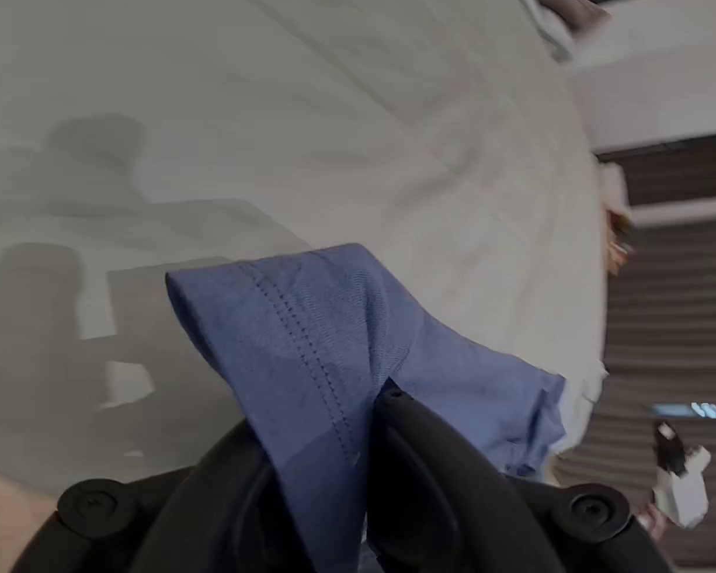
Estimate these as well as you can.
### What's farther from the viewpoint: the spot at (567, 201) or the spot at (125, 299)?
The spot at (567, 201)

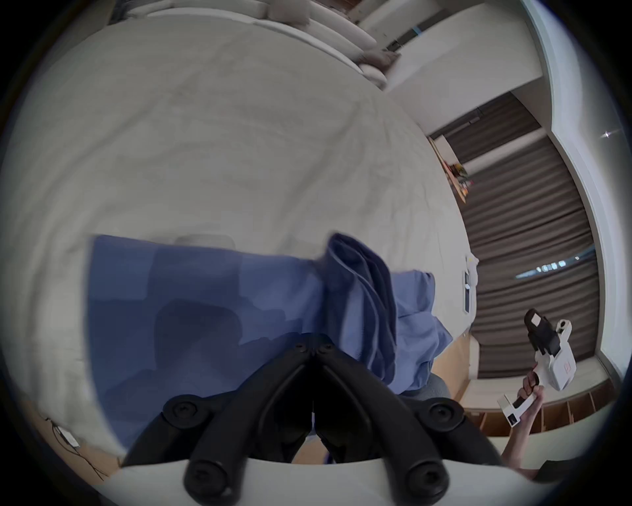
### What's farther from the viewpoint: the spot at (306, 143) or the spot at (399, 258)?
The spot at (399, 258)

